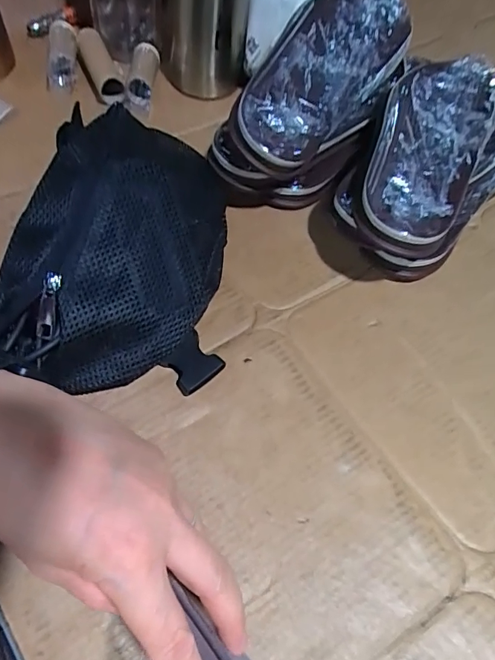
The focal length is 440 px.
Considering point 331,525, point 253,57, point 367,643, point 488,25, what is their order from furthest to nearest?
point 488,25 → point 253,57 → point 331,525 → point 367,643

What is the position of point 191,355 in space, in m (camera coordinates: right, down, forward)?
(-0.045, 0.025, 0.335)

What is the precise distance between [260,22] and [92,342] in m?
0.407

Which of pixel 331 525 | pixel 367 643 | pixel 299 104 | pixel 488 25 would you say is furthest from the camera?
pixel 488 25

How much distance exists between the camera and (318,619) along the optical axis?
0.252 meters

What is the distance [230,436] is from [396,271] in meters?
0.214

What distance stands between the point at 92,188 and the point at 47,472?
0.232 m

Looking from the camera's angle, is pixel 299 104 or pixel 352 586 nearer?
pixel 352 586

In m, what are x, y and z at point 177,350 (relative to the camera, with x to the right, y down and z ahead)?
(-0.055, 0.021, 0.329)

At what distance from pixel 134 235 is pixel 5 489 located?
0.674ft

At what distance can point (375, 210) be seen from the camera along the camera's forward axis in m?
0.367

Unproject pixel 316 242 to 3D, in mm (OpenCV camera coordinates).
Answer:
(60, -71, 437)

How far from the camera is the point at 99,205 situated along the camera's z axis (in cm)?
31.9

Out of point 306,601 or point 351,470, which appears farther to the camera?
point 351,470

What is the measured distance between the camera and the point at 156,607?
0.463 feet

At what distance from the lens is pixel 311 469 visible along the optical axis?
0.311 metres

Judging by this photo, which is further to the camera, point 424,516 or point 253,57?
point 253,57

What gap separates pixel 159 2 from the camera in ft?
1.922

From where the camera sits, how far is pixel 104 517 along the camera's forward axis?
14.5cm

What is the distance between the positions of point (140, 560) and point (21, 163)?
44.7 centimetres

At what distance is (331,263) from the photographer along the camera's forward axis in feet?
1.416

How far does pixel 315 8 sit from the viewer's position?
0.499 m

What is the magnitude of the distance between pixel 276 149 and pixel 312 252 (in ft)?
0.296
